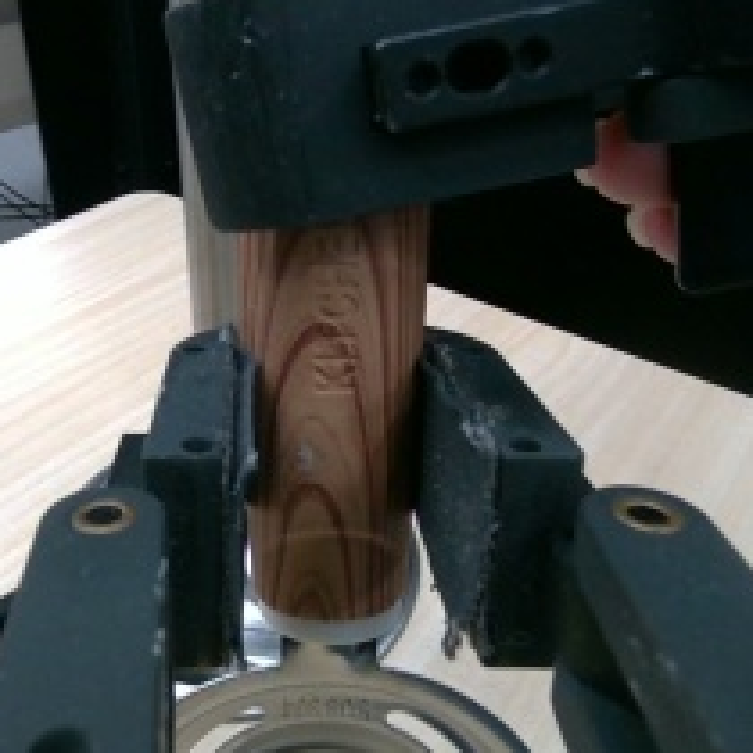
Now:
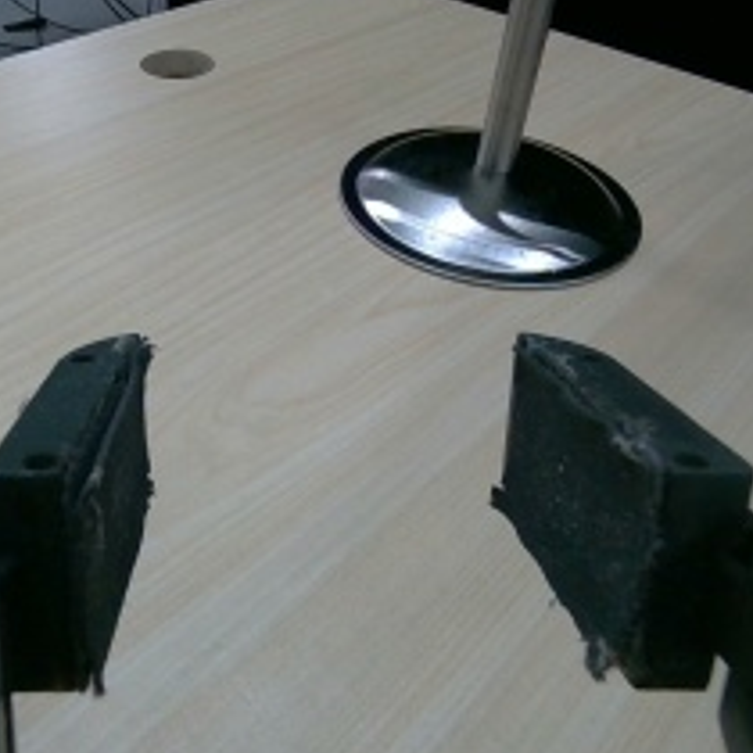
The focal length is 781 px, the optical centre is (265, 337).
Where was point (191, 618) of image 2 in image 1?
out of view
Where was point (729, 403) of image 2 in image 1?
out of view
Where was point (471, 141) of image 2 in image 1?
hidden
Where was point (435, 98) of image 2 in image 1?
hidden
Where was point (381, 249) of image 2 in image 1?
hidden
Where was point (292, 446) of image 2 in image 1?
out of view
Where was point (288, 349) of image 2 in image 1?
out of view
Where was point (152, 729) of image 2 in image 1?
out of view
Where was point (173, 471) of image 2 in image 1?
out of view
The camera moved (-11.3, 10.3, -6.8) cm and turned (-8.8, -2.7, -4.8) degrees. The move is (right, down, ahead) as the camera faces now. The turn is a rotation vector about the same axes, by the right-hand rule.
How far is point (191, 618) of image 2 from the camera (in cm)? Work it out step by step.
In image 1: out of view, so can't triangulate
Depth by eye ≈ 22.1 cm
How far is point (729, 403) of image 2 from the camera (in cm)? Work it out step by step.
In image 1: out of view, so can't triangulate
Depth by eye ≈ 29.4 cm
